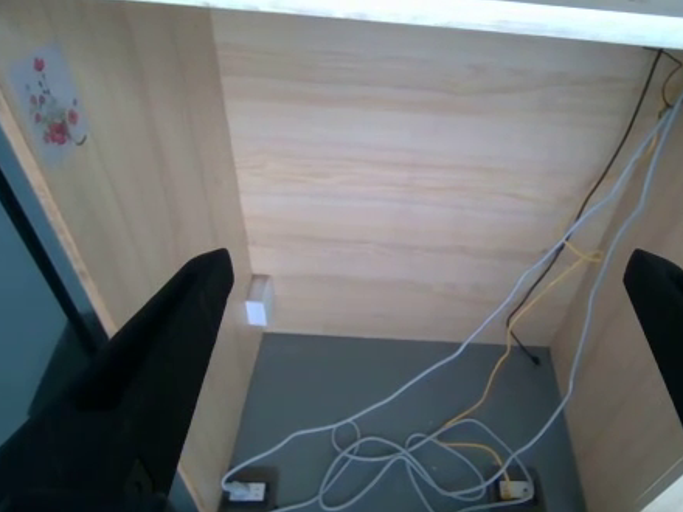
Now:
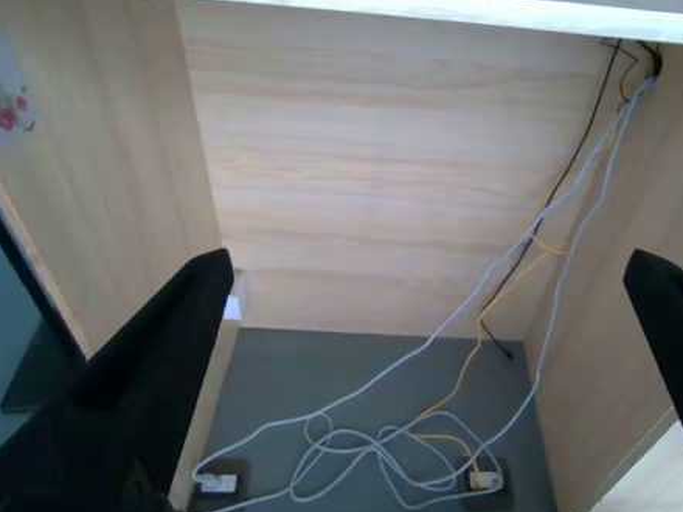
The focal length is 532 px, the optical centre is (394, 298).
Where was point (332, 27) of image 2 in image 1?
[369, 32]
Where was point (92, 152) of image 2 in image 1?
[135, 164]
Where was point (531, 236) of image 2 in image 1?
[564, 243]
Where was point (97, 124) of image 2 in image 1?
[139, 135]
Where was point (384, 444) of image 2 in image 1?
[412, 452]
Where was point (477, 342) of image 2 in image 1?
[506, 348]
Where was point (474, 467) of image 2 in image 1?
[505, 477]
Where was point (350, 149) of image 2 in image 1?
[381, 155]
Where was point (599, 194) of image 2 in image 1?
[636, 200]
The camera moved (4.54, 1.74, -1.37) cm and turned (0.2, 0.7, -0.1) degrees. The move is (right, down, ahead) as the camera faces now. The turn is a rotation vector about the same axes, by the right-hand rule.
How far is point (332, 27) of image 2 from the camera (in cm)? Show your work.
Same point in image 1: (369, 32)
Lens distortion: small
Corrected for the turn = (369, 32) rotated by (-0.2, -0.7, 0.1) degrees = (363, 34)
Shift in x = 363 − 332 = 31 px
Pixels from centre = 363 − 394 = -31 px
Depth = (focal length × move right − pixels from centre × move ahead) ÷ shift = (532 × 4.54 − (-31) × (-1.37)) ÷ 31 = (2415.28 − 42.47) ÷ 31 = 2372.81 ÷ 31 = 76.5 cm
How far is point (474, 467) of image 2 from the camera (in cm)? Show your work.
Same point in image 1: (505, 477)
Lens distortion: small
Corrected for the turn = (505, 477) rotated by (-0.2, -0.7, 0.1) degrees = (498, 479)
Shift in x = 498 − 474 = 24 px
Pixels from centre = 498 − 394 = 104 px
Depth = (focal length × move right − pixels from centre × move ahead) ÷ shift = (532 × 4.54 − 104 × (-1.37)) ÷ 24 = (2415.28 − (-142.48)) ÷ 24 = 2557.76 ÷ 24 = 106.6 cm
